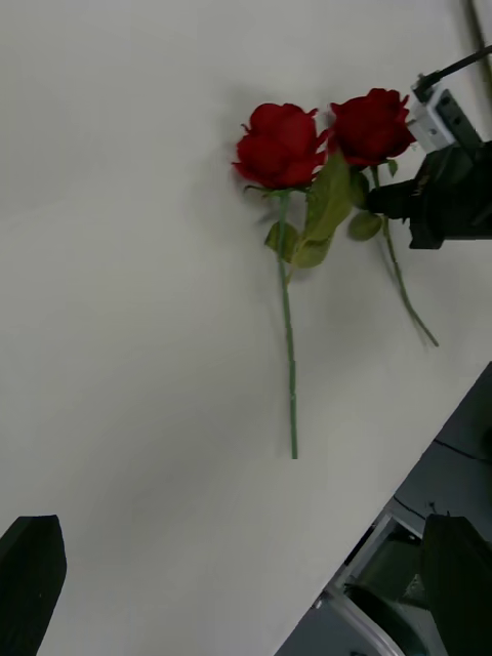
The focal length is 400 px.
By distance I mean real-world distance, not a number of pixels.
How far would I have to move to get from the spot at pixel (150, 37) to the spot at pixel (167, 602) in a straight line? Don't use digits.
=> forty-five centimetres
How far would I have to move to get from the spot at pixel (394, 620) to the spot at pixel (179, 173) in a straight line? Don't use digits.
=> sixty-six centimetres
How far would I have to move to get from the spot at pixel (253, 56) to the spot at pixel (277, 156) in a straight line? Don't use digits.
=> thirteen centimetres
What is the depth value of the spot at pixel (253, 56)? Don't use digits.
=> thirty-seven centimetres
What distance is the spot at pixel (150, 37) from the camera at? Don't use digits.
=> thirty-one centimetres
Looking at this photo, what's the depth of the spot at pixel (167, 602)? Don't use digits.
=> thirty-one centimetres
